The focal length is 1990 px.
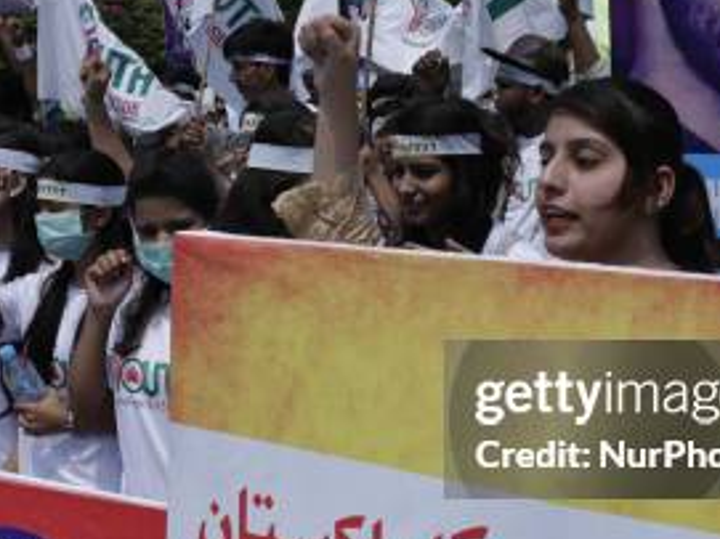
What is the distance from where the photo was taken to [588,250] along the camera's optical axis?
3.37 meters

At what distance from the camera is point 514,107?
7.10 meters

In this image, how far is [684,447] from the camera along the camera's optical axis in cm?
275

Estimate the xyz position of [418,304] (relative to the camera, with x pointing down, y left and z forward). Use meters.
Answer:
(0.05, -0.09, 3.07)

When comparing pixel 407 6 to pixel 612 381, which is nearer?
pixel 612 381

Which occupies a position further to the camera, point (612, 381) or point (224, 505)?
point (224, 505)

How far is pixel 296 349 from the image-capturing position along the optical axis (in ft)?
10.7

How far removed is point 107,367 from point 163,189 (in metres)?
0.44

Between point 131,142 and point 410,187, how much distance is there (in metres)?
2.90

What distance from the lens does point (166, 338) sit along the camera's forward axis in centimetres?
447

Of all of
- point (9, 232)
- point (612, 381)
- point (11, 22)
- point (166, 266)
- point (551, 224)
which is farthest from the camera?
point (11, 22)

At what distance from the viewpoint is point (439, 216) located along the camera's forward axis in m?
4.86

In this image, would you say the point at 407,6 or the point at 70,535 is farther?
the point at 407,6

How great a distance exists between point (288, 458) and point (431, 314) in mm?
409

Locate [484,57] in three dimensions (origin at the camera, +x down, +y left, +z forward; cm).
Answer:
(-78, -46, 729)

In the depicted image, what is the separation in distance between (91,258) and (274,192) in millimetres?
498

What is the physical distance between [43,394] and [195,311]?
1547 millimetres

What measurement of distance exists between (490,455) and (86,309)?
1.91 m

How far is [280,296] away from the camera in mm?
3306

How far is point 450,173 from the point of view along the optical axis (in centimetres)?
486

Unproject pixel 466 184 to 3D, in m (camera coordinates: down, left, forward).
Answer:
(-0.21, -0.26, 4.88)

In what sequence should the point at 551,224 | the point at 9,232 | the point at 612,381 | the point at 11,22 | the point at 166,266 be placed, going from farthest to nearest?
the point at 11,22 > the point at 9,232 > the point at 166,266 > the point at 551,224 > the point at 612,381

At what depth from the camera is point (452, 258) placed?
9.90 feet
